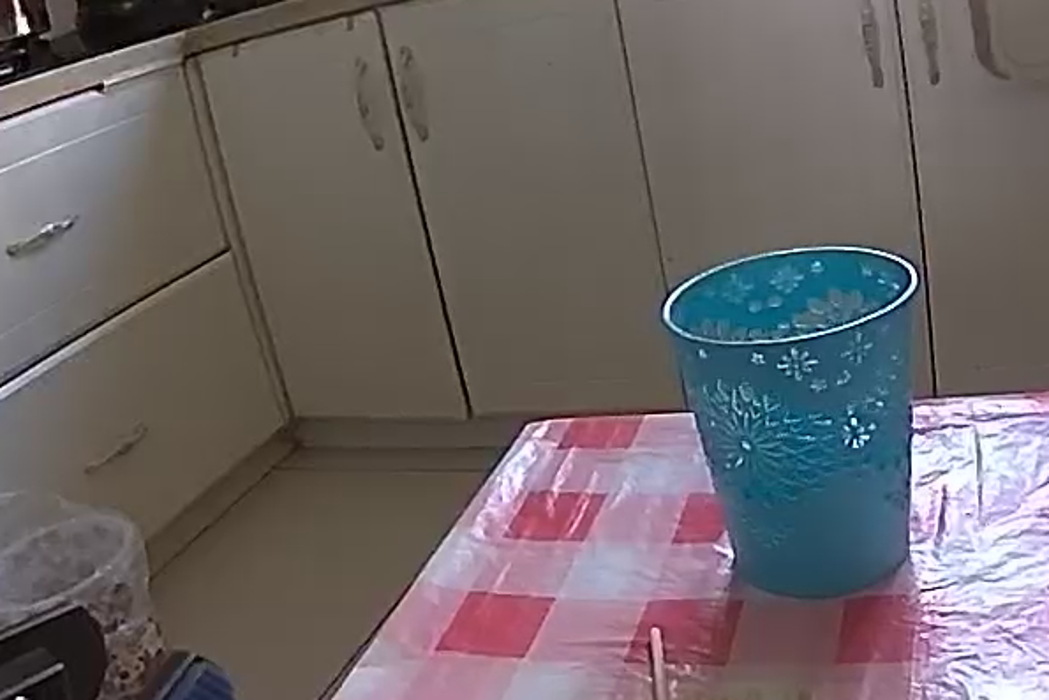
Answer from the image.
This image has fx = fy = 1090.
So the gripper opens to 5 cm. Is the blue cup narrow enough for it?
=> No.
With the wrist camera held in place, toward which side should the blue cup be moved to centre it horizontally in the image?
=> left
